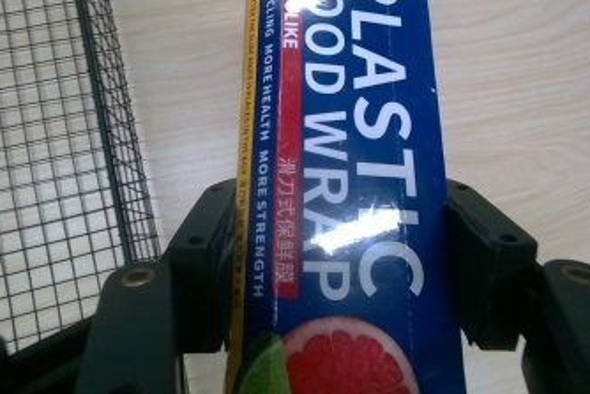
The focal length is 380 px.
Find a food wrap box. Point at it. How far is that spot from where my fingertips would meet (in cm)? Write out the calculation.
Where the fingertips would meet: pixel (331, 207), depth ≈ 11.4 cm
Food wrap box: pixel (343, 327), depth ≈ 7.6 cm
Forward = object depth - fingertip depth = 7.6 - 11.4 = -3.8 cm
Right of the fingertips ≈ -0.1 cm
Down from the fingertips ≈ 2.1 cm
Total distance = sqrt(forward^2 + right^2 + down^2) = sqrt((-3.8)^2 + (-0.1)^2 + 2.1^2) = 4.3 cm
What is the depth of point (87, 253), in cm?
24.2
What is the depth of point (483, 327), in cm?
7.6
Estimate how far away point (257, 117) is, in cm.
8.9
